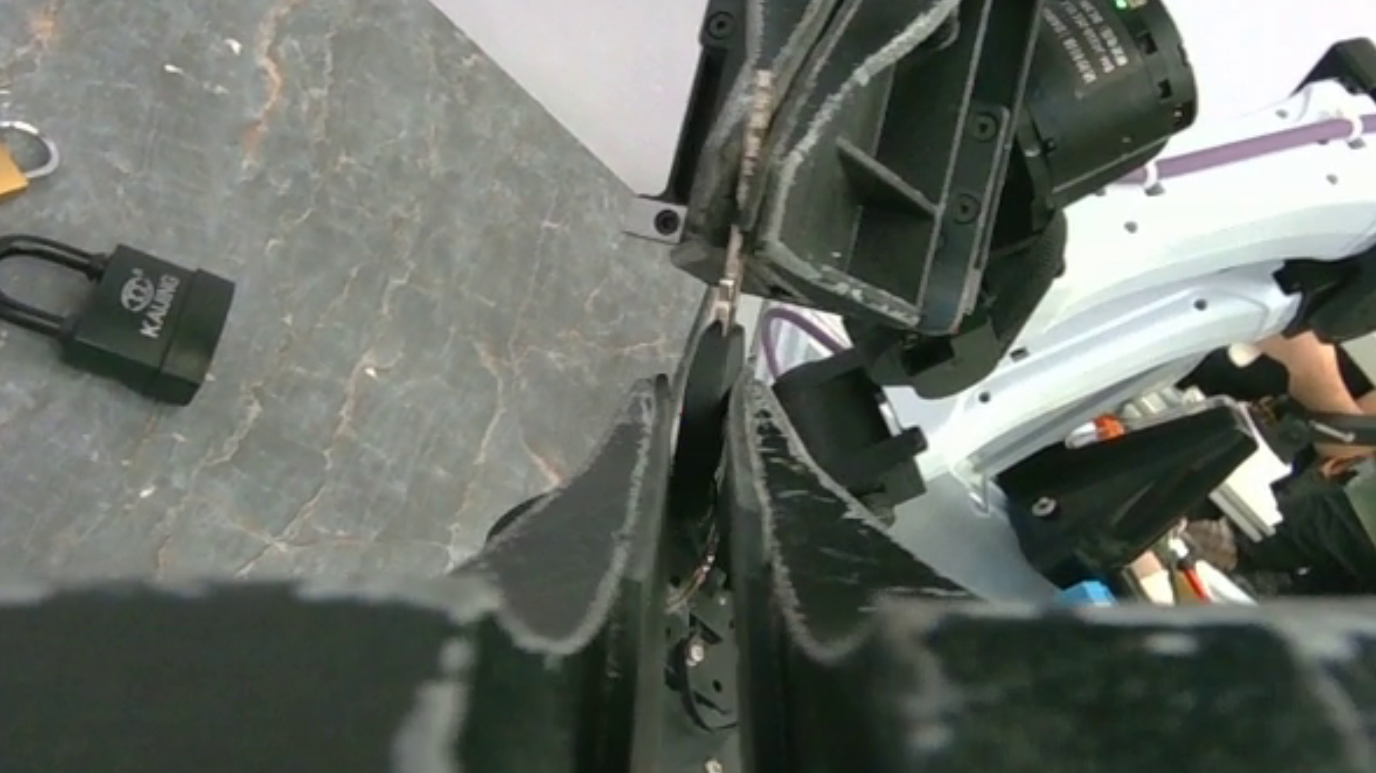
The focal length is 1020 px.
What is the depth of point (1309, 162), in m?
0.398
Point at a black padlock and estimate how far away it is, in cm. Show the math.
Position in the image: (139, 339)
Opposite edges: (70, 363), (115, 248)
Apparent size = sqrt((115 - 70)^2 + (363 - 248)^2) = 123 px
True size ≈ 4.8 cm
Distance from the camera = focal length * true size / apparent size = 1020 * 4.8 / 123 = 39.8 cm
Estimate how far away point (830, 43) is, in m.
0.175
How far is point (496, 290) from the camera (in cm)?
58.2
